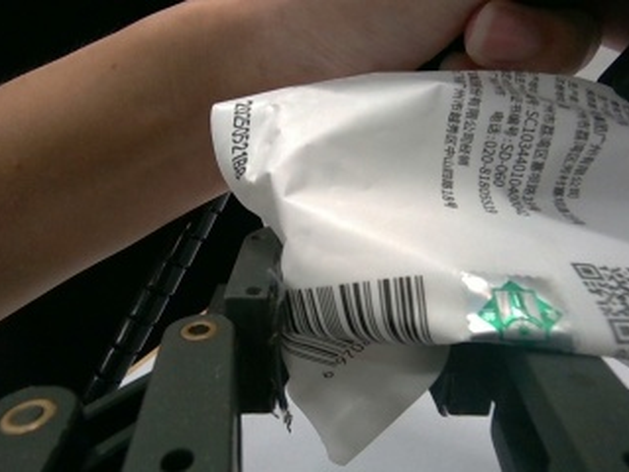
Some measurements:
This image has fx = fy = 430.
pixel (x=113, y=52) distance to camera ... 12.0 centimetres.
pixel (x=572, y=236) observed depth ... 7.3 centimetres.
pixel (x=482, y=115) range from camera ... 8.9 centimetres.
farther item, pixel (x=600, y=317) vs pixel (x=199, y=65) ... Pixel (x=199, y=65).
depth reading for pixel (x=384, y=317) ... 6.9 centimetres.
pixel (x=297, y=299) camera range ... 7.7 centimetres.
